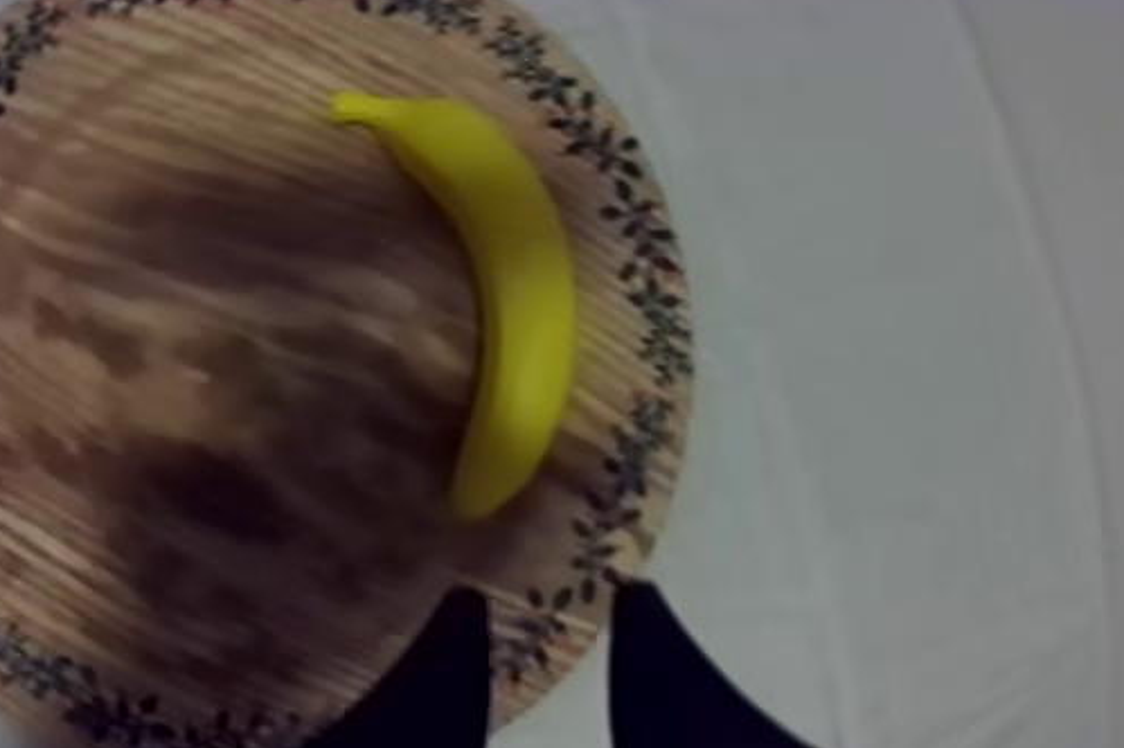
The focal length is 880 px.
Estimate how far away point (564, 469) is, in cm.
30.3
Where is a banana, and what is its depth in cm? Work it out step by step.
Position in the image: (514, 305)
Edge pixels: (424, 98), (540, 466)
Size in the image = √((540 - 424)² + (466 - 98)²) = 386 px
Physical size ≈ 12.7 cm
Distance from the camera = focal length × physical size / size in the image = 880 × 12.7 / 386 = 29.0 cm
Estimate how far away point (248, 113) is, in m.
0.27
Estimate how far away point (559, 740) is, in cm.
31.0
